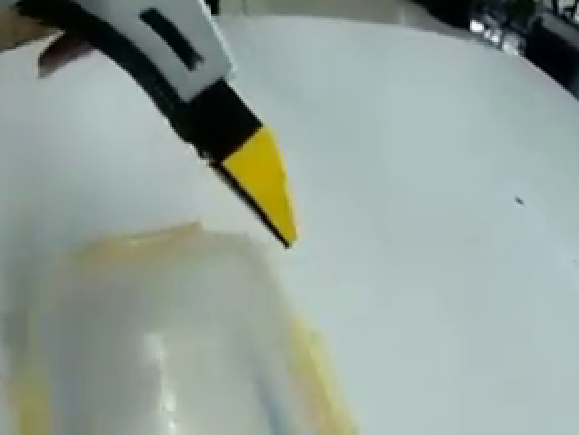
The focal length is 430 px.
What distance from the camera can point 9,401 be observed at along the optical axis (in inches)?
7.12

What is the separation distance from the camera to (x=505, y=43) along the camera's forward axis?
4.094m

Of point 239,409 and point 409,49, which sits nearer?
point 239,409

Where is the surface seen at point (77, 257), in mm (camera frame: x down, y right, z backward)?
(22, -139, -259)

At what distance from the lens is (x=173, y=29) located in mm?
126

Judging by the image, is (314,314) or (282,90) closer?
(314,314)

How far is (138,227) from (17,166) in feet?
0.482

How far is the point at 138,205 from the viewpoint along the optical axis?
0.990 feet

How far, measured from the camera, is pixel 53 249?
0.857ft

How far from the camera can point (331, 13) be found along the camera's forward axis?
3.330 m

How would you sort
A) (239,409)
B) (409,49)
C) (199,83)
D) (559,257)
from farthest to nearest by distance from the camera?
(409,49), (559,257), (239,409), (199,83)

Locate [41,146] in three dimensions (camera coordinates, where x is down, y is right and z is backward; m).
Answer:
(-0.077, -0.220, -0.345)

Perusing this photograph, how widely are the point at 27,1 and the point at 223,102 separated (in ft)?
0.242

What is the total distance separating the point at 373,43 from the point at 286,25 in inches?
5.59

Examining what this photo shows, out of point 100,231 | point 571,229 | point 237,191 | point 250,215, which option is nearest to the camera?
point 237,191

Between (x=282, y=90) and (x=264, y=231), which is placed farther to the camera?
(x=282, y=90)

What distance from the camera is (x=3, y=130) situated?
1.191 ft

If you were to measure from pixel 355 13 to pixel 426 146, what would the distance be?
353.9cm

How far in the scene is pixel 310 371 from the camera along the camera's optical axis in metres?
0.230

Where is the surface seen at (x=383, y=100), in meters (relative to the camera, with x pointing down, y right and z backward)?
(-0.145, 0.115, -0.501)

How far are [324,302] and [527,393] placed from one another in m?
0.158

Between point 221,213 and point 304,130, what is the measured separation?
0.481 ft

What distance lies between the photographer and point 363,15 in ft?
11.472
